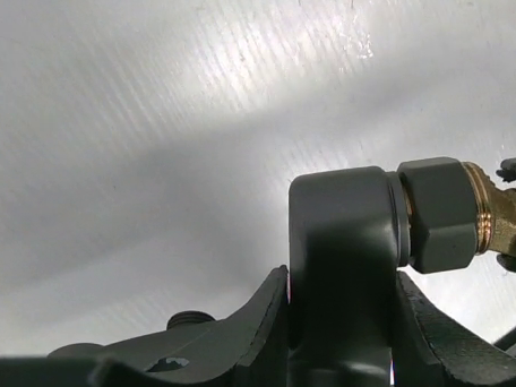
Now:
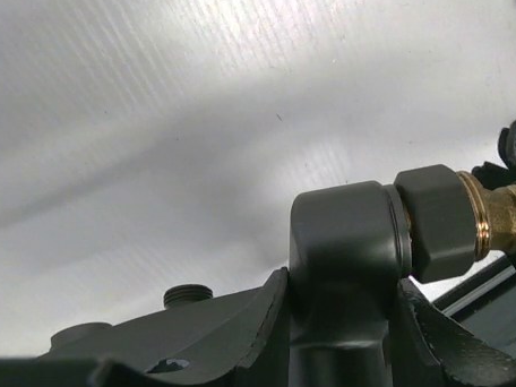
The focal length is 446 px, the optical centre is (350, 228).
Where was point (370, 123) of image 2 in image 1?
hidden
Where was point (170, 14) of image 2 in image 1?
[178, 89]
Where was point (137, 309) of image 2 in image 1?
hidden
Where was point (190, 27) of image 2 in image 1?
[199, 100]
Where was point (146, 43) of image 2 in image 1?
[156, 119]
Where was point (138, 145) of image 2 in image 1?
[150, 219]
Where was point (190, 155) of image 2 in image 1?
[203, 226]
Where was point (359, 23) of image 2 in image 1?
[369, 82]
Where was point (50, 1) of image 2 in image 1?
[63, 88]
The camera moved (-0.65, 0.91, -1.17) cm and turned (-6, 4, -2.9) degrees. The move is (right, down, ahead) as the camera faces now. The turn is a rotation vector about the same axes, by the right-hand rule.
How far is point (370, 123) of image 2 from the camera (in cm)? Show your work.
Match in image 1: hidden, so can't triangulate
Estimated depth ≈ 26.6 cm
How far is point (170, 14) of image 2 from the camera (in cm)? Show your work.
Match in image 1: (178, 89)
Lens distortion: small
With the camera's turn undone = (178, 89) rotated by (6, -4, 2.9) degrees = (142, 20)
Shift in x = 142 - 170 = -28 px
Pixels from centre = 142 - 350 = -208 px
Depth = (focal length * move right - pixels from centre * move ahead) / shift = (446 * (-0.65) - (-208) * (-1.17)) / (-28) = (-289.9 - 243.36) / (-28) = -533.26 / (-28) = 19.0 cm
